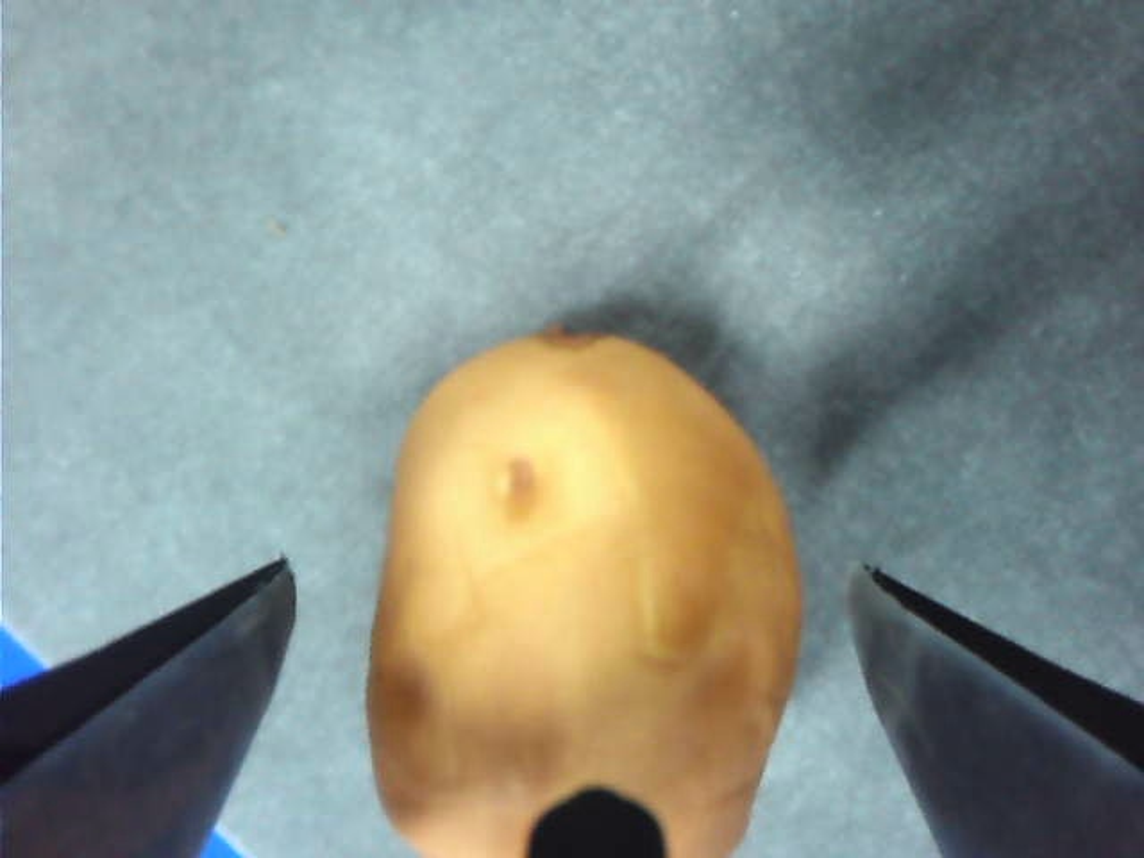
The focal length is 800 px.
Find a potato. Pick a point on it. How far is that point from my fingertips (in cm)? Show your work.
Where the fingertips would meet: pixel (592, 619), depth ≈ 12.3 cm
Potato: pixel (590, 603), depth ≈ 10.1 cm
Ahead = object depth − fingertip depth = 10.1 − 12.3 = -2.2 cm
Right of the fingertips ≈ 0.0 cm
Down from the fingertips ≈ -0.7 cm
Straight-line distance = √(ahead² + right² + down²) = √((-2.2)² + 0.0² + (-0.7)²) = 2.3 cm
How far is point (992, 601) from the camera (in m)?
0.156
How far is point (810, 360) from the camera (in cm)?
14.6
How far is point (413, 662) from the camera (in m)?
0.106
